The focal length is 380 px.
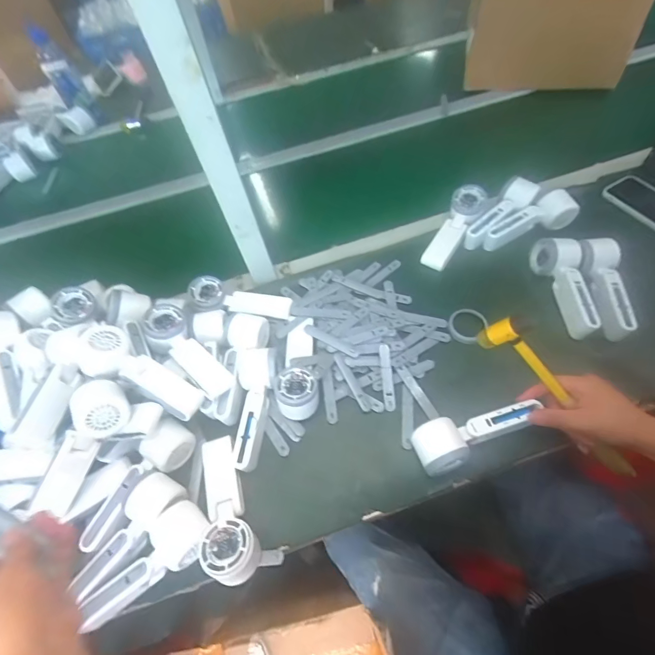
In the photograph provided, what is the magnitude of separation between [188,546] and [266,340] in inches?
11.65

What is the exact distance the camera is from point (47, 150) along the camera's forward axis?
92.3 centimetres

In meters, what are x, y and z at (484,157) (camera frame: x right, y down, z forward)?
(0.458, -0.496, 1.097)

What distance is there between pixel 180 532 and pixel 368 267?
18.59 inches

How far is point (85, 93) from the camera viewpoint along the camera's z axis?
100.1cm

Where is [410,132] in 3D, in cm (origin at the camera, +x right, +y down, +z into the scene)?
(20.6, -48.3, 93.1)

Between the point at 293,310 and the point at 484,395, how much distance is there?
32.5cm

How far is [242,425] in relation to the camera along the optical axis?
492 millimetres

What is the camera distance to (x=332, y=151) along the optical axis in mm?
910

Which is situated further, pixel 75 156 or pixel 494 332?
pixel 75 156

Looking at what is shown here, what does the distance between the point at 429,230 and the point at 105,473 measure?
636 mm

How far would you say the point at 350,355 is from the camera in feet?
1.795

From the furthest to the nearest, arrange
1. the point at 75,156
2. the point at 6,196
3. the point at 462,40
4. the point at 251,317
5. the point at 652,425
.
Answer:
the point at 462,40, the point at 75,156, the point at 6,196, the point at 251,317, the point at 652,425

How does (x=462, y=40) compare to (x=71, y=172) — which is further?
(x=462, y=40)

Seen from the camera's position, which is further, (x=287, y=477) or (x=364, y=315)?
(x=364, y=315)

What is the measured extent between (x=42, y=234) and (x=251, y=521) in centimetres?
76.8

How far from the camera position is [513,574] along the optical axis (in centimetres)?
82.3

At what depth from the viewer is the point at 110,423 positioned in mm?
448

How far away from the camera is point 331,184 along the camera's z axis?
103.5cm

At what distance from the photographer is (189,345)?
1.708ft

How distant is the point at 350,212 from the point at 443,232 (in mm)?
563

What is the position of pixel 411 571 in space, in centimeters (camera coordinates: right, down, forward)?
(12.5, 36.2, 55.9)

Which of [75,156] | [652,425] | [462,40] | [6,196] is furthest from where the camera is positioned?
[462,40]
